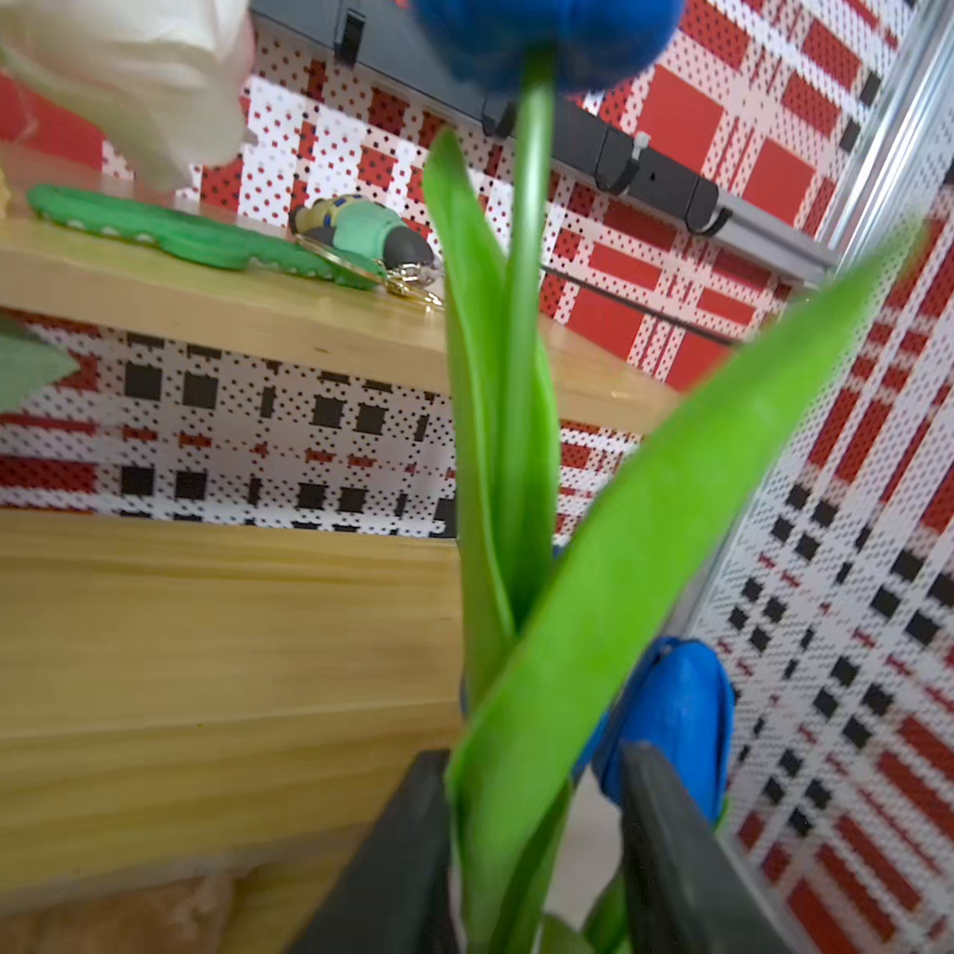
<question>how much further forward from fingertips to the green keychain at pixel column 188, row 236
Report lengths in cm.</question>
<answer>Approximately 8.3 cm.</answer>
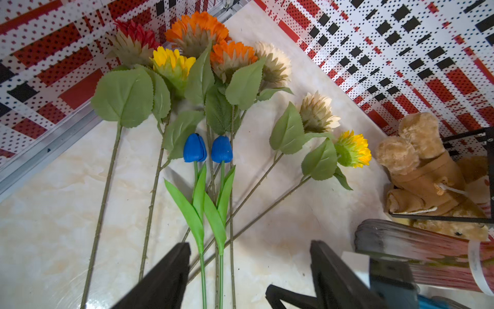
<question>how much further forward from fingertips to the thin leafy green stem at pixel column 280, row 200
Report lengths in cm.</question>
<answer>Approximately 19.1 cm.</answer>
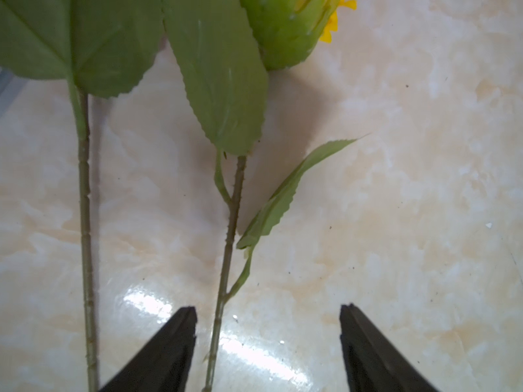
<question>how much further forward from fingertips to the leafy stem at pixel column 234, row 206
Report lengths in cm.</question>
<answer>Approximately 6.1 cm.</answer>
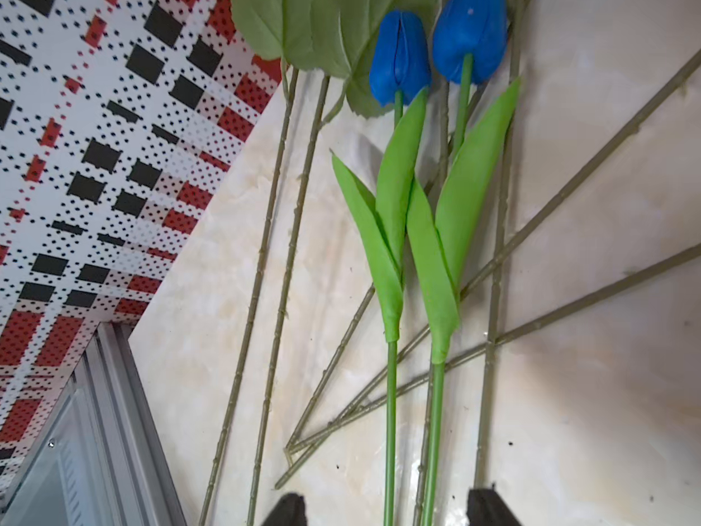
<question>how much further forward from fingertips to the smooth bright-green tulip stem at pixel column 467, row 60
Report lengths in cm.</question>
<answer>Approximately 13.5 cm.</answer>
